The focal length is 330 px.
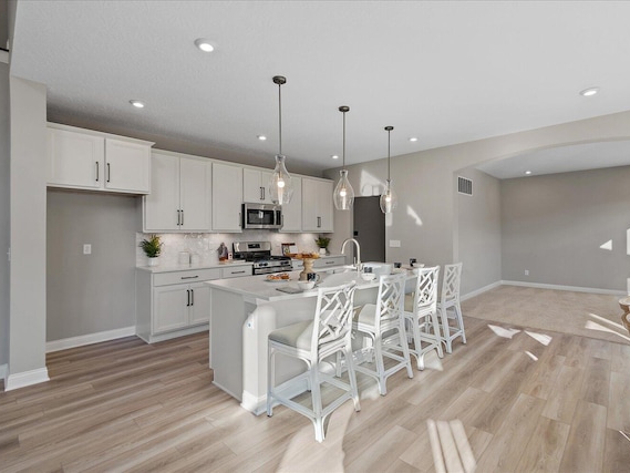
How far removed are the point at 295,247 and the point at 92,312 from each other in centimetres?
320

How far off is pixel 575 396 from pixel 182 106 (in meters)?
4.58

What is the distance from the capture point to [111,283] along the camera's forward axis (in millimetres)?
4271

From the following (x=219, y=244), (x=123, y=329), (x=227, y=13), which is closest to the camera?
(x=227, y=13)

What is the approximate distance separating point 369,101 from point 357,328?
2.27m

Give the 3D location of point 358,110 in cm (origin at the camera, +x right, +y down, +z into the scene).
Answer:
(48, -140, 365)

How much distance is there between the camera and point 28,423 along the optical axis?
2.42 m

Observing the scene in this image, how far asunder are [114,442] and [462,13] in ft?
11.5

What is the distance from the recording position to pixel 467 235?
645cm

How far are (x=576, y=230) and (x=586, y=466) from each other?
7051 mm

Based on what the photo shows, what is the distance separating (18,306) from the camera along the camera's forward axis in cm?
295

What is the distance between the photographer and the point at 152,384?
2.98 metres

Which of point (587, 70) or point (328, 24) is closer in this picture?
point (328, 24)

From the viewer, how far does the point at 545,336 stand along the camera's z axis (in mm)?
4147

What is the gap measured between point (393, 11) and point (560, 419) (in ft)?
9.87

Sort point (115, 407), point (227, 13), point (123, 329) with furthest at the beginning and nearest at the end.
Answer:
point (123, 329) → point (115, 407) → point (227, 13)

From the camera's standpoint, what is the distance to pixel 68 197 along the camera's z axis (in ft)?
12.9

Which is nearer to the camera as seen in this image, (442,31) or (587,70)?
(442,31)

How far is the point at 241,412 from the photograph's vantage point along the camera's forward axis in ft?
8.17

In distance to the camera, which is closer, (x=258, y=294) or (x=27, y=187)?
(x=258, y=294)

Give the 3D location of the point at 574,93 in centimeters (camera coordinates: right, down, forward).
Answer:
(253, -139, 313)

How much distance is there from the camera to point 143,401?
269cm

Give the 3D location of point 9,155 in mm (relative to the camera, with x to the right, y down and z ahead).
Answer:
(-2817, -747, 3142)
